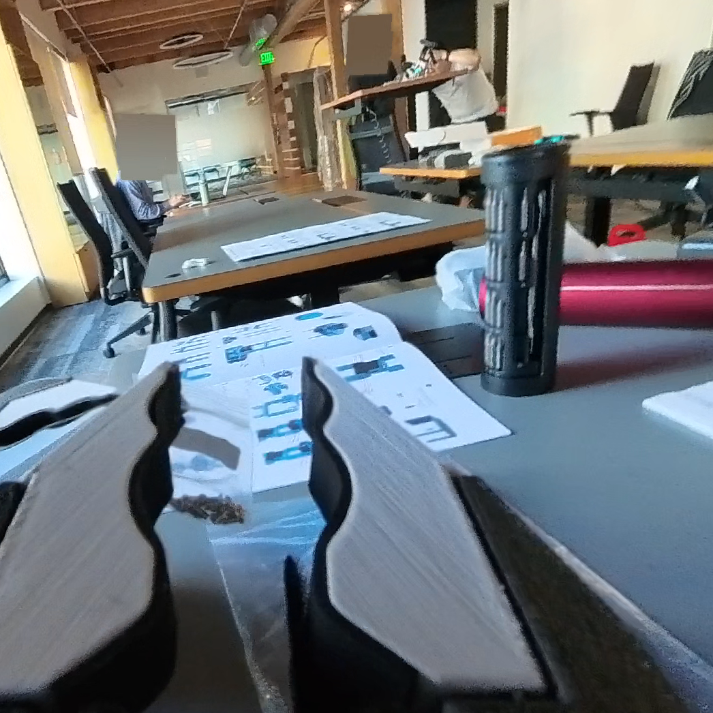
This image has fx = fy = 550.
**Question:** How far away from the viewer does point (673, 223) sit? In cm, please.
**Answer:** 368.9 cm

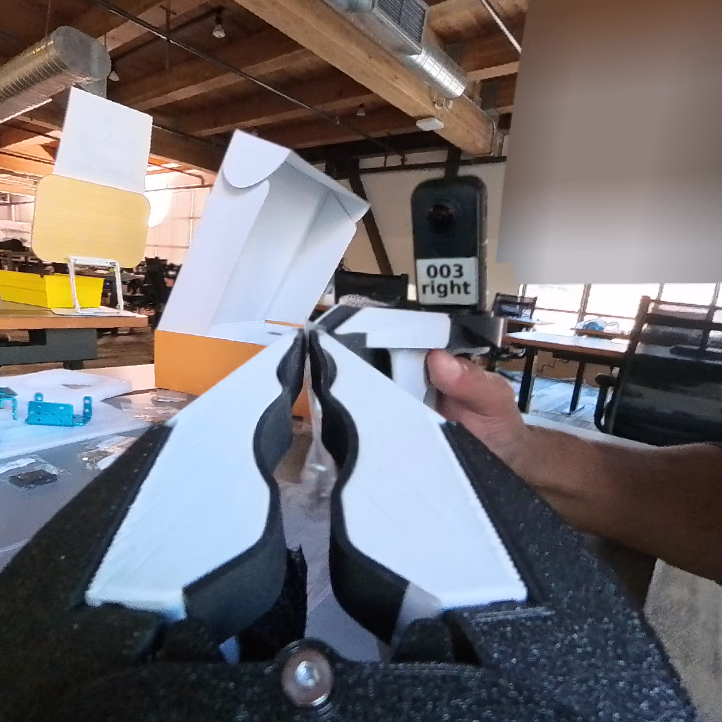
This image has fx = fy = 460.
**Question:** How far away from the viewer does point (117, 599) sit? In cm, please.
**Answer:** 5.9 cm

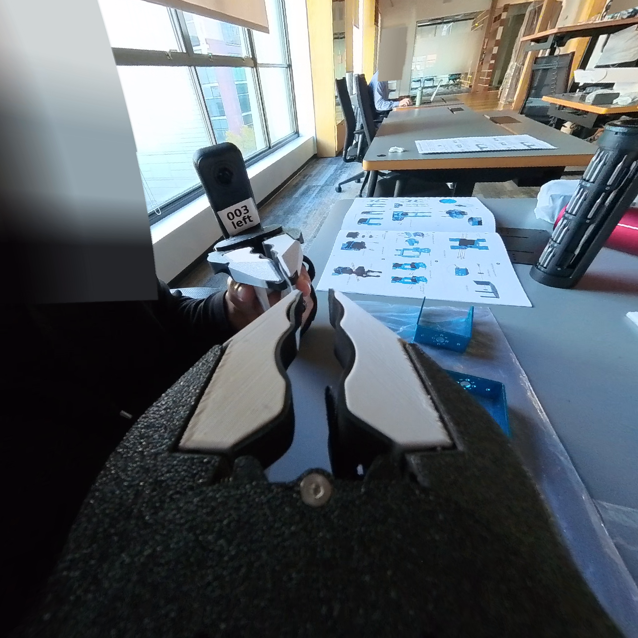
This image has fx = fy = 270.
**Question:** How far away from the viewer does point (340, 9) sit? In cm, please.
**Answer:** 375.9 cm

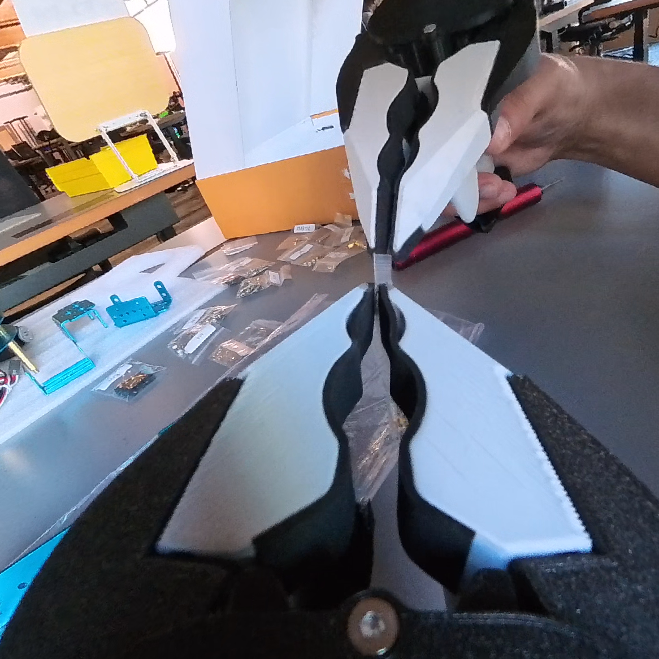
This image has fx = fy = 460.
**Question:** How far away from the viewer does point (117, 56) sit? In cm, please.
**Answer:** 127.1 cm

